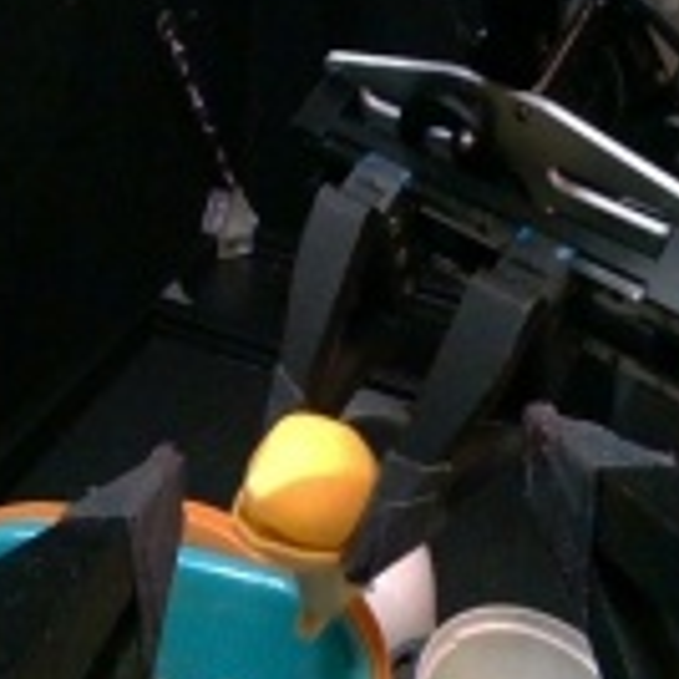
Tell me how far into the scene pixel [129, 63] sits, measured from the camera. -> ~63.9 centimeters
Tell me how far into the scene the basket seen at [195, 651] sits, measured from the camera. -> ~33.0 centimeters
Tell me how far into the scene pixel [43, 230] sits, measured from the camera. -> ~57.0 centimeters
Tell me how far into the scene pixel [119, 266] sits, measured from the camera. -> ~67.6 centimeters
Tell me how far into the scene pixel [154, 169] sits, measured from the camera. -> ~70.5 centimeters
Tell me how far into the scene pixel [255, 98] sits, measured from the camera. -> ~84.9 centimeters
